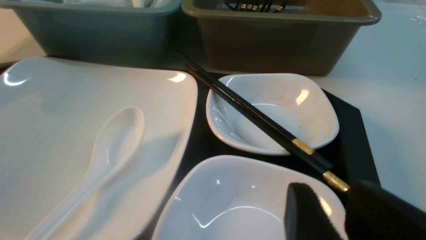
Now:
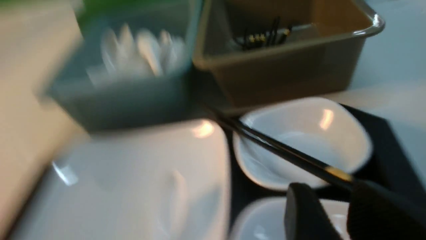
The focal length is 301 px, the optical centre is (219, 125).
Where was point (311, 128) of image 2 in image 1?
[285, 102]
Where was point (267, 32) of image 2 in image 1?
[260, 5]
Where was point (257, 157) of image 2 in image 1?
[225, 116]
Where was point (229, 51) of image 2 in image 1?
[220, 10]
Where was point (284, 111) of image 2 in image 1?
[263, 79]
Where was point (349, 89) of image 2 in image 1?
[328, 76]
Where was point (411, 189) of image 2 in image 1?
[367, 175]
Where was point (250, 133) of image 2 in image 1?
[223, 90]
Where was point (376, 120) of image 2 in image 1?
[350, 107]
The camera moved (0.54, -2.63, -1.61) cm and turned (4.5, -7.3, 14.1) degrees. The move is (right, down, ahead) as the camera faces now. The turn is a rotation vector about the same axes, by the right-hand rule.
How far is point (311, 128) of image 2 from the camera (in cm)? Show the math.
In image 1: (285, 102)
Lens distortion: small
Corrected for the turn = (285, 102) rotated by (-4.5, 7.3, -14.1) degrees = (321, 104)
Disparity in y = 104 − 128 = -24 px
Pixels from centre = 104 − 125 = -21 px
Depth = (focal length × move down − pixels from centre × move ahead) ÷ disparity = (301 × (-2.63) − (-21) × (-1.61)) ÷ (-24) = (-791.63 − 33.81) ÷ (-24) = -825.44 ÷ (-24) = 34.4 cm
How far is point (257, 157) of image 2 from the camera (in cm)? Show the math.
In image 1: (225, 116)
Lens distortion: small
Corrected for the turn = (225, 116) rotated by (-4.5, 7.3, -14.1) degrees = (264, 134)
Disparity in y = 134 − 157 = -23 px
Pixels from centre = 134 − 125 = 9 px
Depth = (focal length × move down − pixels from centre × move ahead) ÷ disparity = (301 × (-2.63) − 9 × (-1.61)) ÷ (-23) = (-791.63 − (-14.49)) ÷ (-23) = -777.14 ÷ (-23) = 33.8 cm
